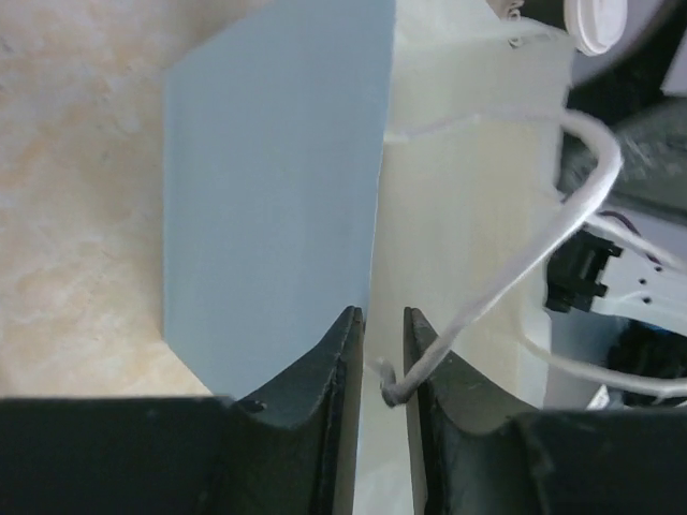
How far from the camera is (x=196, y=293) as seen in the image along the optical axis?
313mm

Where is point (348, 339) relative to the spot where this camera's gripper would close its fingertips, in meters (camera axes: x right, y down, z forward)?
(-0.011, 0.001, -0.035)

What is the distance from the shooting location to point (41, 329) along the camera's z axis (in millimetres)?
340

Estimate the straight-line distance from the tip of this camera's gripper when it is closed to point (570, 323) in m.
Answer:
0.690

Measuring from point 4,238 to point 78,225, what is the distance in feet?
0.139

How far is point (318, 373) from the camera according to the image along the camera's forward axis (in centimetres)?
9.1

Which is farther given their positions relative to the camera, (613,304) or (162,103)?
(613,304)

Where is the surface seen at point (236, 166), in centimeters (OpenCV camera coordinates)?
(-5.6, -4.8, 24.9)

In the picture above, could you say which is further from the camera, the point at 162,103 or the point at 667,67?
the point at 162,103

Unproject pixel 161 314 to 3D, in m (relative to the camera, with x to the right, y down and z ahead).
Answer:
(-0.145, 0.046, 0.383)

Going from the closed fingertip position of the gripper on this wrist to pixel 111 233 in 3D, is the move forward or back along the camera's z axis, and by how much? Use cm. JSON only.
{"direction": "forward", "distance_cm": 20.5}

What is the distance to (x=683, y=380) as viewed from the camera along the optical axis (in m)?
0.803

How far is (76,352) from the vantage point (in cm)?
35.5

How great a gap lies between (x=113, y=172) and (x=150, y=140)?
0.036m

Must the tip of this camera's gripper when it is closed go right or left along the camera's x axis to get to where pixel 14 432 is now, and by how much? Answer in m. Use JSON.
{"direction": "left", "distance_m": 0.038}

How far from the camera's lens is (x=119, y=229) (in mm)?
356

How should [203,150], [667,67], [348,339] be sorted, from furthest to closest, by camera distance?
[203,150], [667,67], [348,339]

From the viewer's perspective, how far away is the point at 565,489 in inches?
1.11

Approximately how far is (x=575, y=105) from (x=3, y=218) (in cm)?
35.6

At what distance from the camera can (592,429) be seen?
31mm

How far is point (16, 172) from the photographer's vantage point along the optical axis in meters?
0.318

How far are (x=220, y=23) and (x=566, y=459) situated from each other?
1.348 ft

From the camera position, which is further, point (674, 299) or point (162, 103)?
point (674, 299)

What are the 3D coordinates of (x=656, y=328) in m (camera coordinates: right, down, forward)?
(0.577, 0.132, 0.804)

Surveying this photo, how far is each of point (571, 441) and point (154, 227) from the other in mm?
377

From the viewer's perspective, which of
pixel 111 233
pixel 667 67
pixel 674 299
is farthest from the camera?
pixel 674 299
